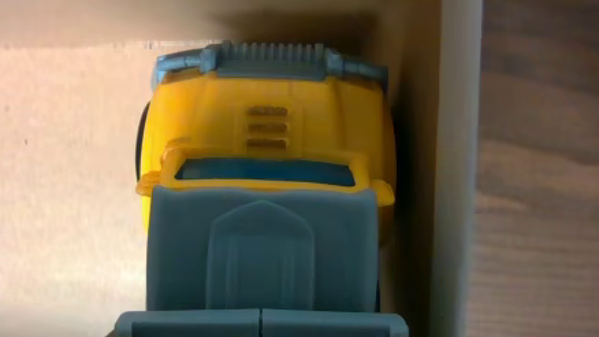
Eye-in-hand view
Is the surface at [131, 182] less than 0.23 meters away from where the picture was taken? yes
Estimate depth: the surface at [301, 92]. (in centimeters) I'd estimate 9.4 centimeters.
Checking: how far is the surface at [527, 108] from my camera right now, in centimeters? Maybe 17.8 centimeters.
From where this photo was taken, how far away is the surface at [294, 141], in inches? 3.6 inches, roughly.
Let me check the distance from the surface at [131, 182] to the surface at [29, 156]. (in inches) approx 1.7 inches
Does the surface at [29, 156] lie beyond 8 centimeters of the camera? yes
